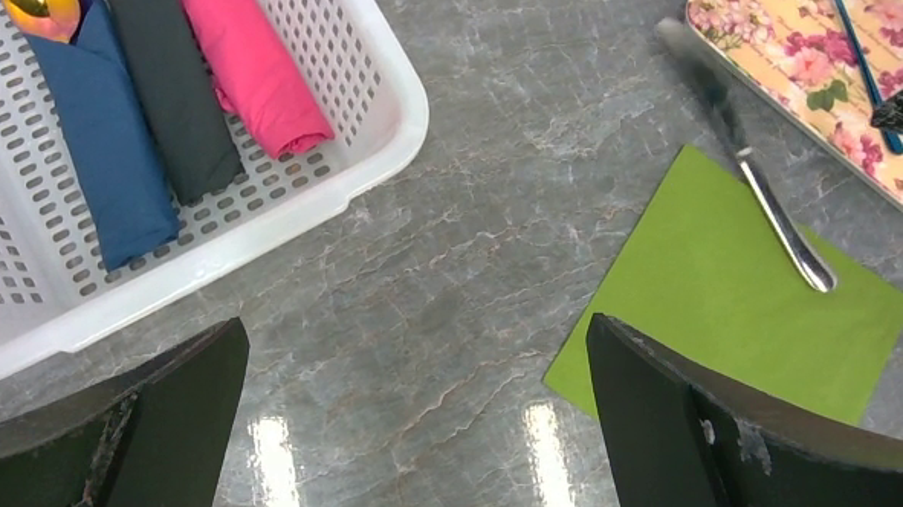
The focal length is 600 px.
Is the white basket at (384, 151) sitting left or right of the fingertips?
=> left
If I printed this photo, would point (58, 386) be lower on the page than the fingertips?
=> yes
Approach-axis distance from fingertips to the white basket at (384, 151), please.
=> 14.5 cm
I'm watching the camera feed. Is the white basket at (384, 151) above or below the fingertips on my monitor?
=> above
